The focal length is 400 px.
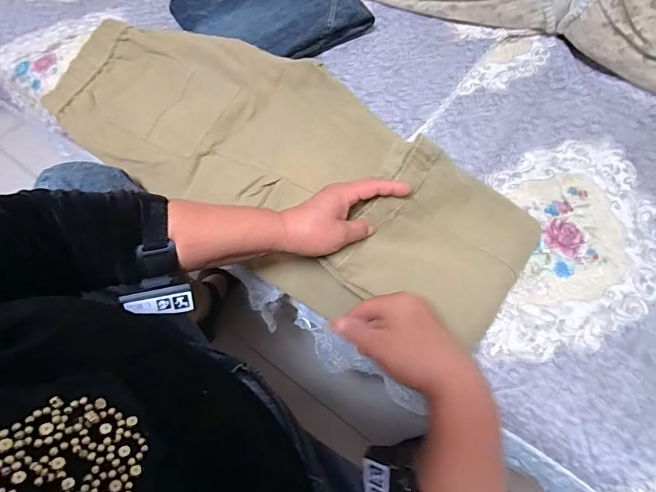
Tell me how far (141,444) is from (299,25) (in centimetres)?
67.0

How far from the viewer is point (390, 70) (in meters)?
0.675

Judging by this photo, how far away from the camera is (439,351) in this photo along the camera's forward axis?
12.18 inches

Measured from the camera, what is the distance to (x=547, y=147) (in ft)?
1.945

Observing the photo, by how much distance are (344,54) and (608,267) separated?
1.723 feet

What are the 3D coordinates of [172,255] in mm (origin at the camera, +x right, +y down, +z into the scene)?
(-147, 9, 375)

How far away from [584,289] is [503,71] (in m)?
0.383

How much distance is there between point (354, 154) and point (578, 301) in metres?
0.339

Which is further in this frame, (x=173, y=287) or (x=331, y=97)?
(x=331, y=97)

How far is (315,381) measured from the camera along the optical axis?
32.44 inches

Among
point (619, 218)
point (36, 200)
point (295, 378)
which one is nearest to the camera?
point (36, 200)

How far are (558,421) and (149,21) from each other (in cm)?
93.4

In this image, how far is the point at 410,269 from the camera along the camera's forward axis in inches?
18.10

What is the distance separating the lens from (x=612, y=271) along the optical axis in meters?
0.485

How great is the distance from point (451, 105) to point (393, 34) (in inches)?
8.23

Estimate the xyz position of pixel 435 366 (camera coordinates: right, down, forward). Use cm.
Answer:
(8.2, 9.2, 30.2)

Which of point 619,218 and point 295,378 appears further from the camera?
point 295,378

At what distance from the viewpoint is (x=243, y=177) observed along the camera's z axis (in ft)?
1.839

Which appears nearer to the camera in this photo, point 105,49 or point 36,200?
point 36,200

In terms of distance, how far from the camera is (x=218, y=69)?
2.092 feet

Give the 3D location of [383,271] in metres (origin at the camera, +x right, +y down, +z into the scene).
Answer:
(0.064, 0.030, 0.458)

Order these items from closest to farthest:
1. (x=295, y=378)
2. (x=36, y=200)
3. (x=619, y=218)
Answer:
(x=36, y=200) → (x=619, y=218) → (x=295, y=378)

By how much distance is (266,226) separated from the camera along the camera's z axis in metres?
0.401
